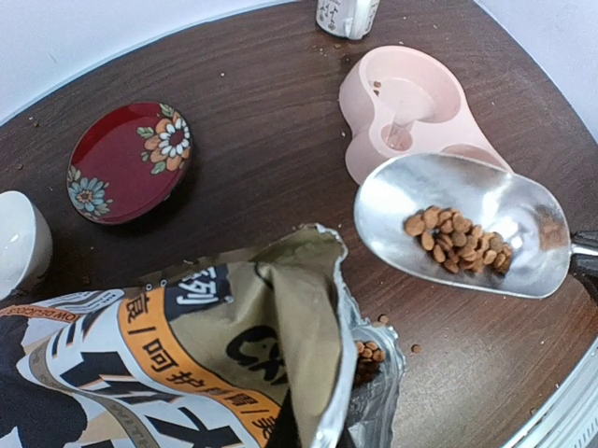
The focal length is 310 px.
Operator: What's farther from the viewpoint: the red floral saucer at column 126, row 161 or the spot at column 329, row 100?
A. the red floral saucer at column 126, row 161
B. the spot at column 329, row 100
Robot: B.
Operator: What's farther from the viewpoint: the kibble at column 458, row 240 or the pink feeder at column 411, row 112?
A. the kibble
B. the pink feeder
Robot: B.
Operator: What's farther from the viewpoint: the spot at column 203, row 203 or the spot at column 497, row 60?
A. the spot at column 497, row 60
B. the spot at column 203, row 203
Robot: A.
